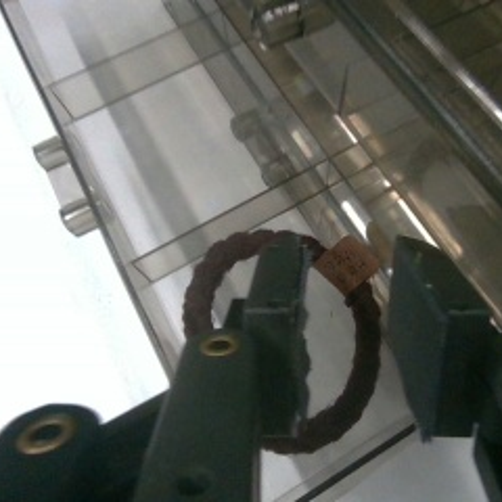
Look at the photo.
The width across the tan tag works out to 14 mm.
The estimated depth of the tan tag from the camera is 117 mm.
